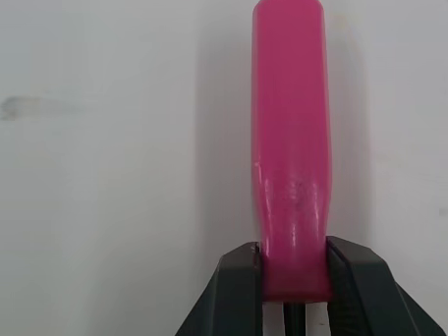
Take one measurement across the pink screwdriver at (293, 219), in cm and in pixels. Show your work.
Actual span: about 1.6 cm
Edge pixels: (259, 219), (326, 219)
Span in the image = 326 - 259 = 67 px
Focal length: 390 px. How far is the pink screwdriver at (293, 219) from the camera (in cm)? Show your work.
Distance = focal length * actual span / span in the image = 390 * 1.6 / 67 = 9.3 cm
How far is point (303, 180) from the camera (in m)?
0.092
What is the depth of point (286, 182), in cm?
9.2
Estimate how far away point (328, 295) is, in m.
0.086
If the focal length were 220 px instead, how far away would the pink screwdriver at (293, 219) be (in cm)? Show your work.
Distance = focal length * actual span / span in the image = 220 * 1.6 / 67 = 5.3 cm
